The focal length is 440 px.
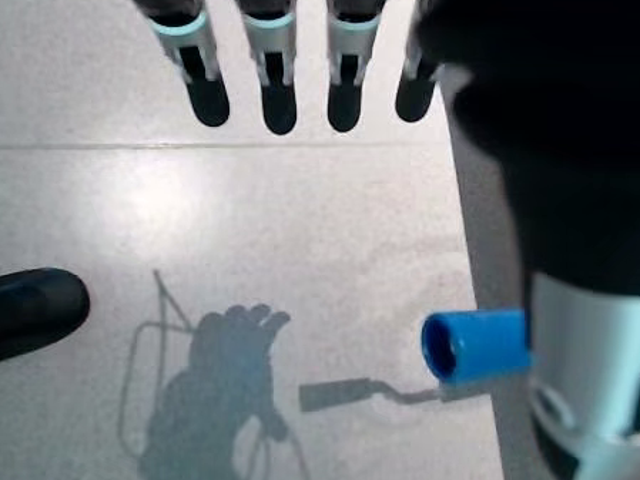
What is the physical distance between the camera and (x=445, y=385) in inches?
20.02

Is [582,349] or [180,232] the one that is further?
[180,232]

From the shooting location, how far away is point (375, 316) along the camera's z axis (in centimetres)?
50.2

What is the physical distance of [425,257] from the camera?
537 mm

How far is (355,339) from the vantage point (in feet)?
1.605

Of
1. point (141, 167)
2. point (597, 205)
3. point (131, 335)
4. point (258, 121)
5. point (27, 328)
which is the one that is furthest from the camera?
point (258, 121)

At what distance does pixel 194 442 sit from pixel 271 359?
0.107 metres

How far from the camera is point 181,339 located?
0.437 meters

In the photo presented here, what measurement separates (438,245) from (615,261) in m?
0.491

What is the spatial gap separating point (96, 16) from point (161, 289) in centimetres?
28.4

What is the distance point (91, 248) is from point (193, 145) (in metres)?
0.144

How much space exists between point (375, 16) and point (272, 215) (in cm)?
36.1

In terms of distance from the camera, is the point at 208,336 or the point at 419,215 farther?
the point at 419,215

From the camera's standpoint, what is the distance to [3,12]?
17.84 inches

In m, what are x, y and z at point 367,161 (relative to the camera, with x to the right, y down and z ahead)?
(0.056, -0.093, 0.538)

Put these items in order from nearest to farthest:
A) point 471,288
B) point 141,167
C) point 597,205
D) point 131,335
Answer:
point 597,205 → point 131,335 → point 141,167 → point 471,288

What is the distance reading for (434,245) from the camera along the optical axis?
0.543 meters

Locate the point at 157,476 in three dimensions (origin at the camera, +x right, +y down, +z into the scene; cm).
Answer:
(-15.2, 22.1, 40.6)

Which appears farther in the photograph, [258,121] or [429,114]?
[429,114]

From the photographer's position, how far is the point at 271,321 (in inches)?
18.37

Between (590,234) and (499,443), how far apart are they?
536mm

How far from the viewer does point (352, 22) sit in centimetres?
13.8

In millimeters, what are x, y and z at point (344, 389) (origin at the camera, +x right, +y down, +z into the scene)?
(26, 162, 474)
